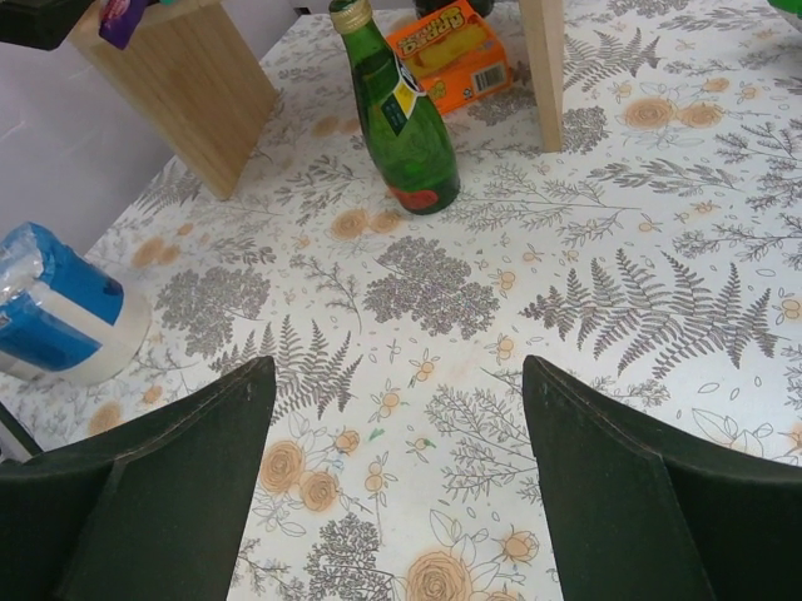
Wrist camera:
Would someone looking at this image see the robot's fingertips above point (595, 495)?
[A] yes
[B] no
A
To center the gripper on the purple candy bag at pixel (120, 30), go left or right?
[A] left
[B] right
A
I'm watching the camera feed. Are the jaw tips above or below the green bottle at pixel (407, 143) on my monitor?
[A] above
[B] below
B
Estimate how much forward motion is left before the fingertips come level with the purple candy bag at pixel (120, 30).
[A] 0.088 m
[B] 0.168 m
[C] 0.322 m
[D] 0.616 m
C
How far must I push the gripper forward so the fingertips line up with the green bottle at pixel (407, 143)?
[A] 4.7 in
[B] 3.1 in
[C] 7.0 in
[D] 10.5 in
D
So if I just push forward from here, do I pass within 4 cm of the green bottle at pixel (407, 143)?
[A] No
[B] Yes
A
